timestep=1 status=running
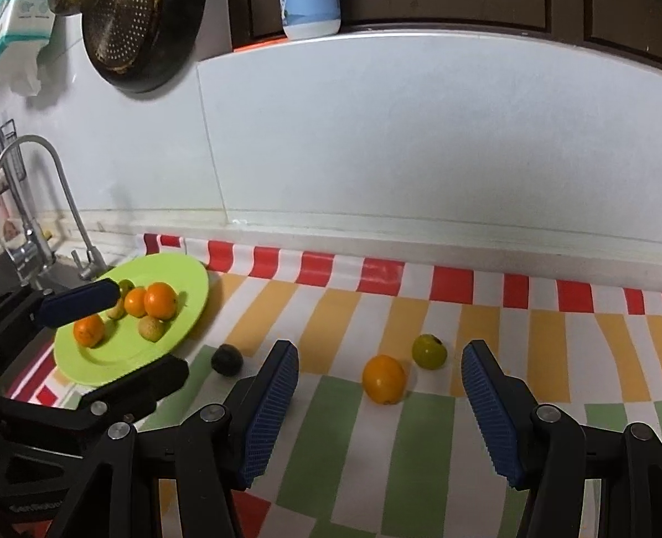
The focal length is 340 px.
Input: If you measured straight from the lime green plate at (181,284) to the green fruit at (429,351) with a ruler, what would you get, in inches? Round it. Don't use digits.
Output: Eleven inches
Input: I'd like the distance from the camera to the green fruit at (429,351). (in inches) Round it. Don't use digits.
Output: Ten inches
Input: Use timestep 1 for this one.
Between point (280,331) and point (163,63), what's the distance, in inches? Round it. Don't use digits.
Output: Thirteen inches
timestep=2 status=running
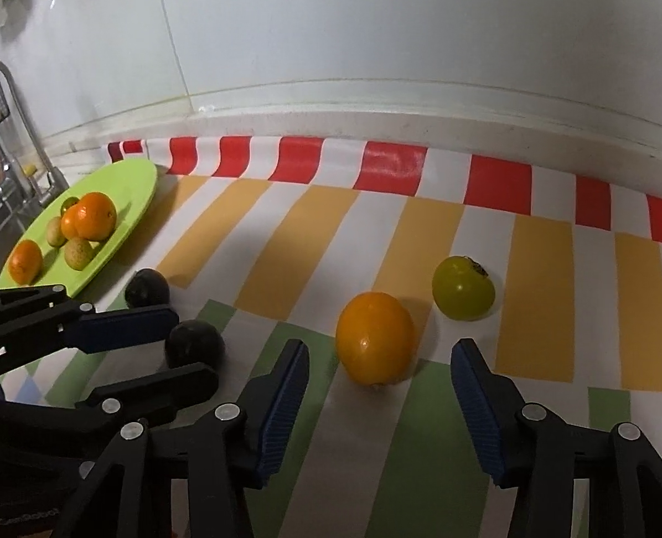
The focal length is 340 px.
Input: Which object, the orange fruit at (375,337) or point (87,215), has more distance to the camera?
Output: Point (87,215)
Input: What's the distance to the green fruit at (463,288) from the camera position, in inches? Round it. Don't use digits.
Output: Five inches
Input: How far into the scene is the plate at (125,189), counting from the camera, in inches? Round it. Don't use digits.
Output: Eleven inches
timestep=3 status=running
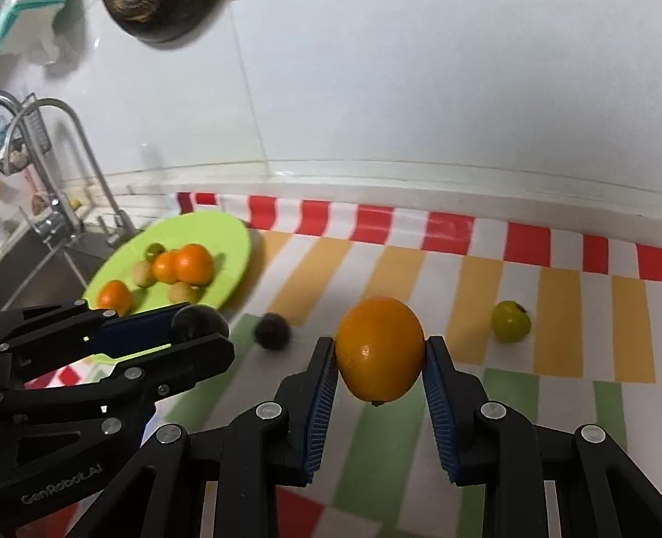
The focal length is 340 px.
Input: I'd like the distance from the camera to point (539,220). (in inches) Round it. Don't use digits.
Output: Ten inches
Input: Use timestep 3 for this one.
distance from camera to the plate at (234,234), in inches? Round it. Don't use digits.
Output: Fourteen inches
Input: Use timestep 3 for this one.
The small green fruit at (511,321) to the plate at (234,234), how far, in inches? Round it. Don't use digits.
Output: Eleven inches
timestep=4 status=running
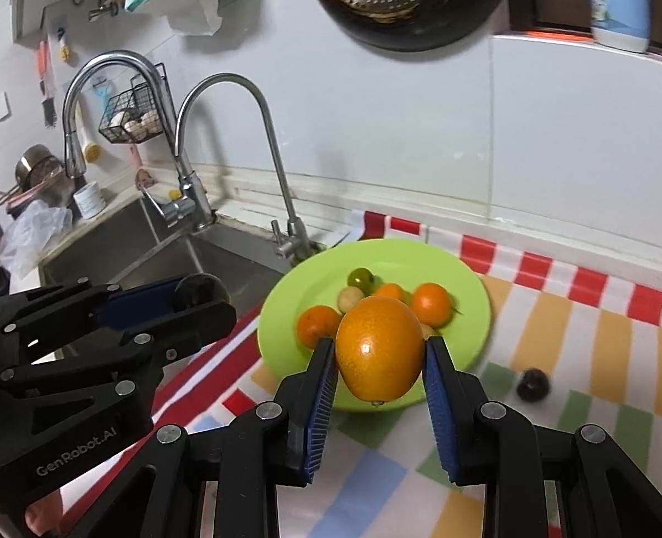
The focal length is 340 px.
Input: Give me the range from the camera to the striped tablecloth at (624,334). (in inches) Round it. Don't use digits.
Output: Nine inches
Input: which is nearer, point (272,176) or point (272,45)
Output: Point (272,45)
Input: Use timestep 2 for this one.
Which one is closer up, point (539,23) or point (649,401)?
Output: Point (649,401)
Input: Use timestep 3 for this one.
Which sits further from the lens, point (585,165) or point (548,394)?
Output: Point (585,165)
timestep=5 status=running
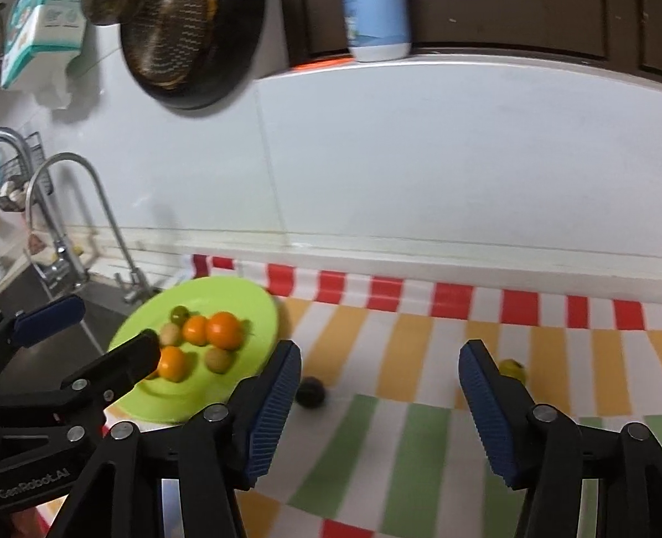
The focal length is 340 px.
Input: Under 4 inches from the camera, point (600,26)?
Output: Nope
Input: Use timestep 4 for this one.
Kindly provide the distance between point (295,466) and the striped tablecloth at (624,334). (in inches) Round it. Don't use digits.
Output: Thirteen inches
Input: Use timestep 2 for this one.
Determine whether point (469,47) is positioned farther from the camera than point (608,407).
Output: Yep
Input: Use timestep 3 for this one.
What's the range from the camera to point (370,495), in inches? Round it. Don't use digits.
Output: Six inches
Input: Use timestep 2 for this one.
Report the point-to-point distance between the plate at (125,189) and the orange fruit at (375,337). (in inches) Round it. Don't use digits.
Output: Eleven inches
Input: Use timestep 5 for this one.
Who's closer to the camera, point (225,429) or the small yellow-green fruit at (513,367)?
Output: Point (225,429)
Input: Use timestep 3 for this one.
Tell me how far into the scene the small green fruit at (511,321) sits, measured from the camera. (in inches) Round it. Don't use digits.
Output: Eight inches
